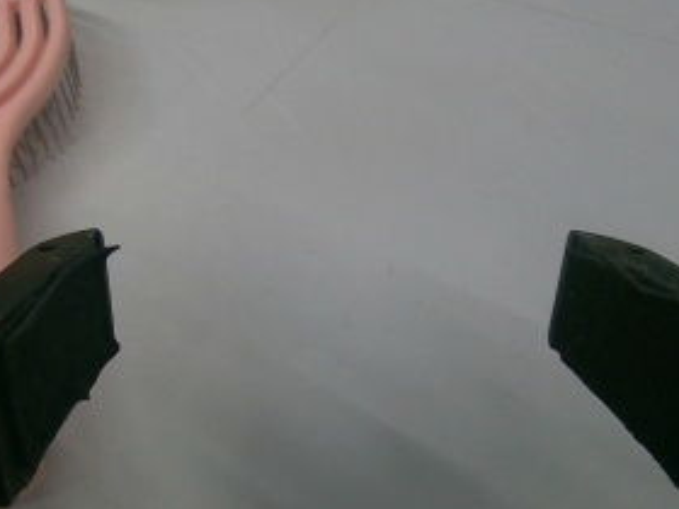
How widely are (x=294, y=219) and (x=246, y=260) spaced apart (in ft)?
0.070

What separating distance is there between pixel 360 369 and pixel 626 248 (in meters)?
0.069

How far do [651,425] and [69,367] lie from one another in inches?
3.38

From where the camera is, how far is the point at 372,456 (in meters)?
0.124

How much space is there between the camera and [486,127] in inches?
7.79

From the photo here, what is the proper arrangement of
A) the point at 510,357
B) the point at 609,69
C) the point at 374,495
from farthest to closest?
the point at 609,69, the point at 510,357, the point at 374,495

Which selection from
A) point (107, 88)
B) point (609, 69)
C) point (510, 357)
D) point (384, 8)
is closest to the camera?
point (510, 357)

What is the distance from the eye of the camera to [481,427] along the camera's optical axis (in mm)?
130

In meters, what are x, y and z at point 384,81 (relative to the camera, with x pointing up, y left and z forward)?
(0.069, -0.017, 0.212)

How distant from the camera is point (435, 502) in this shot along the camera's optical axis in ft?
0.389

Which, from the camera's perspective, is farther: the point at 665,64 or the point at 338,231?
the point at 665,64

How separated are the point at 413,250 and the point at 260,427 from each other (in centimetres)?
6.9

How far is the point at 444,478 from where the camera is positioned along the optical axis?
0.401ft

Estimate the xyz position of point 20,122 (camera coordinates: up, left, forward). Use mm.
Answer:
(39, 95, 147)

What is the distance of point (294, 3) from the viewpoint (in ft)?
0.803

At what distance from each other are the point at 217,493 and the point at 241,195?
0.296ft

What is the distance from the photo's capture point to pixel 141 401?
0.413ft

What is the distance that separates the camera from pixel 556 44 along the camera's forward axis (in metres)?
0.234

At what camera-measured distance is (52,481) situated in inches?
4.44

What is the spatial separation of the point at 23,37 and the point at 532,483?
19.7 centimetres

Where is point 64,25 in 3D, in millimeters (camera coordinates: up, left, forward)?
(74, 89, 160)

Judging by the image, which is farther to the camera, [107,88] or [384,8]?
[384,8]
